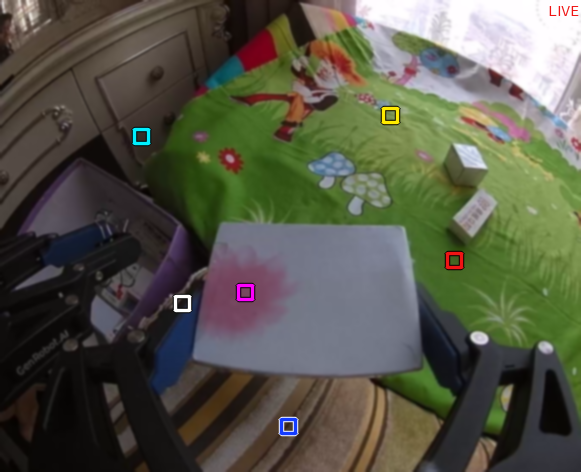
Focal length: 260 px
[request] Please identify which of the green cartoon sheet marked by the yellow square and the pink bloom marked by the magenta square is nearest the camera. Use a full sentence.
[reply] Depth-wise, of the green cartoon sheet marked by the yellow square and the pink bloom marked by the magenta square, the nearer is the pink bloom.
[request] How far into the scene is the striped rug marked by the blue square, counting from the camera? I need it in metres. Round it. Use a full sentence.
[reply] The striped rug marked by the blue square is at a depth of 0.12 metres.
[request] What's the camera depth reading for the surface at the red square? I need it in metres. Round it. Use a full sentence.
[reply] In camera coordinates, the surface at the red square has a depth of 0.22 metres.
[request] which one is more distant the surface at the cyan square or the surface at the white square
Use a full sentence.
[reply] From the camera's viewpoint, the farther of the surface at the cyan square and the surface at the white square is the surface at the cyan square.
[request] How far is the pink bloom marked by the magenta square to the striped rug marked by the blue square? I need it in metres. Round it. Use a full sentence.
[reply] The pink bloom marked by the magenta square and the striped rug marked by the blue square sit about 0.09 metres from each other.
